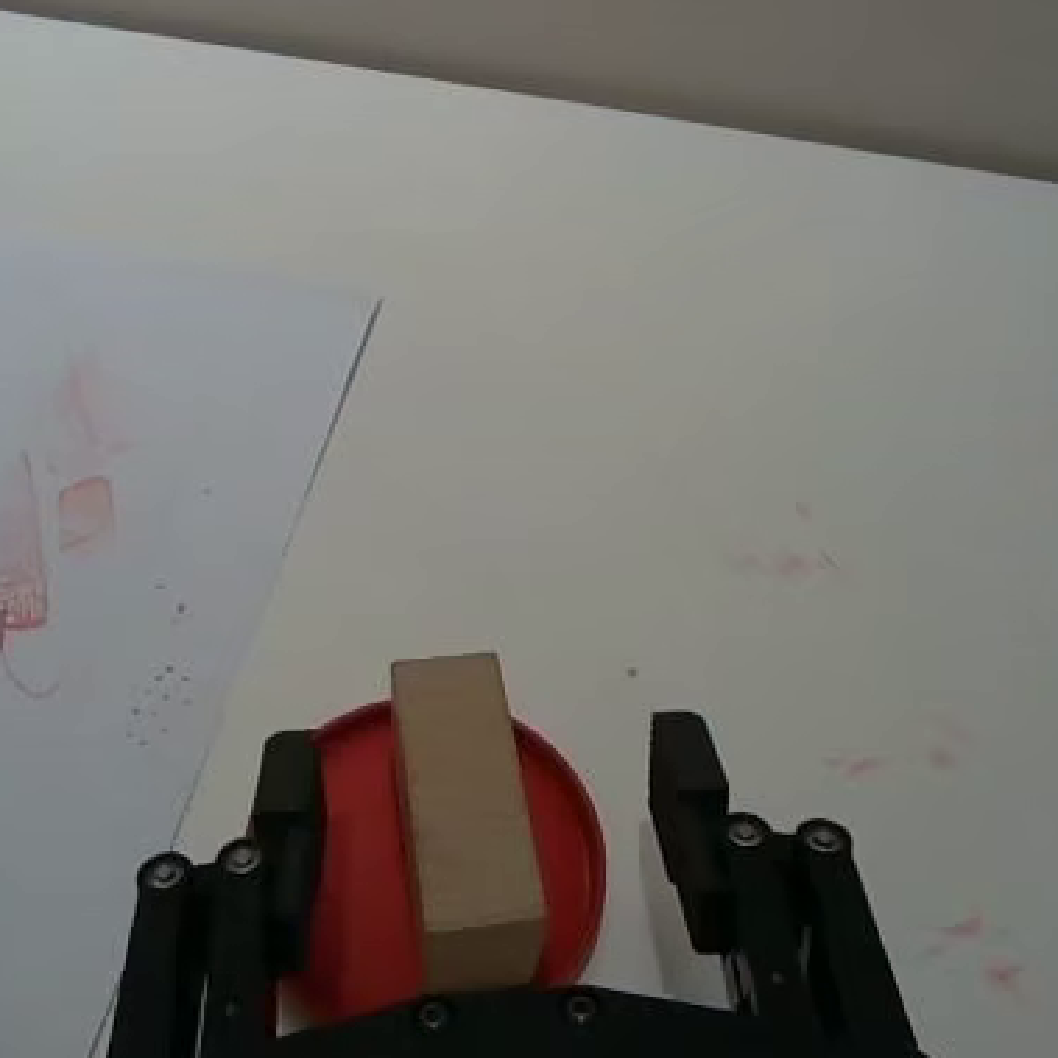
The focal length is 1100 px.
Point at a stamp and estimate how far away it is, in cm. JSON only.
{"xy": [467, 816], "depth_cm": 15.4}
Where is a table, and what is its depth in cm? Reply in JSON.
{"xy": [905, 453], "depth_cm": 27.7}
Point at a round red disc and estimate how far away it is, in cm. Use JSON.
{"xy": [568, 861], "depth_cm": 18.9}
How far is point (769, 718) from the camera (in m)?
0.23
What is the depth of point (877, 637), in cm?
24.3
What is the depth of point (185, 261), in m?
0.30
